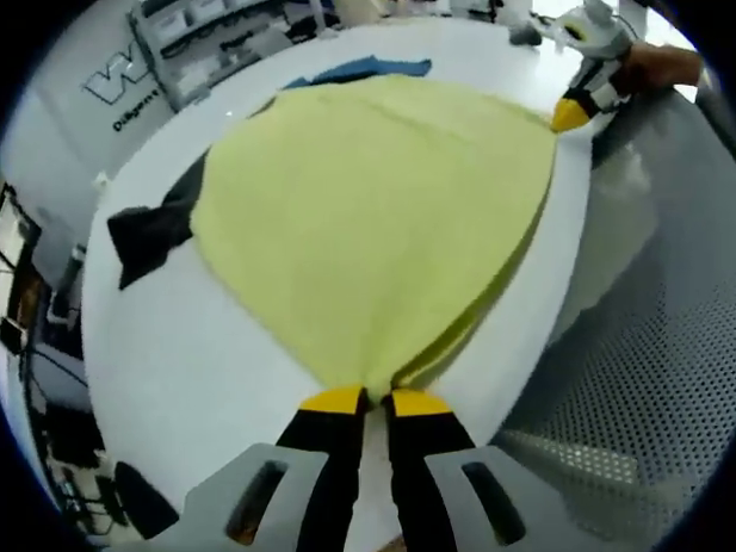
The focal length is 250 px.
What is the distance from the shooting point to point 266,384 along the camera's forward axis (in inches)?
5.53

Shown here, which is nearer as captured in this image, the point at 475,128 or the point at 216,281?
the point at 216,281

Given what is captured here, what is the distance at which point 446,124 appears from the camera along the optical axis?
0.219 meters

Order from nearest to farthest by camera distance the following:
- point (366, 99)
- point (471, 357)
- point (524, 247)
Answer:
point (471, 357) → point (524, 247) → point (366, 99)

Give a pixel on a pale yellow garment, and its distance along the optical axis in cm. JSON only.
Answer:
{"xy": [370, 217], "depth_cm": 17.6}

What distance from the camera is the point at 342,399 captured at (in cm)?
9.4

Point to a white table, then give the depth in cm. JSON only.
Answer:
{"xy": [203, 348], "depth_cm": 15.8}

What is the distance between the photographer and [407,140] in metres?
0.214

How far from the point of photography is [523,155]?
0.189m

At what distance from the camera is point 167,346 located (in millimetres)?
164

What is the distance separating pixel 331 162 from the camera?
21.4cm

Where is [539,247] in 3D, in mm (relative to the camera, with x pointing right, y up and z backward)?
(125, 21, -153)

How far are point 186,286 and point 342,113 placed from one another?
0.253m

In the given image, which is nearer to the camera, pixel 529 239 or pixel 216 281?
pixel 529 239

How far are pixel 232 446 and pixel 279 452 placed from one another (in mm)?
111

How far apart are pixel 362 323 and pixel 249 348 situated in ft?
0.261

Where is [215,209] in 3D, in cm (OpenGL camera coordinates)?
(-15.4, 6.7, -21.6)

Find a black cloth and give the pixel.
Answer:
[149,230]

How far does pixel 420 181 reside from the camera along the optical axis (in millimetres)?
185

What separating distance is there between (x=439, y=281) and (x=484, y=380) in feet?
0.212
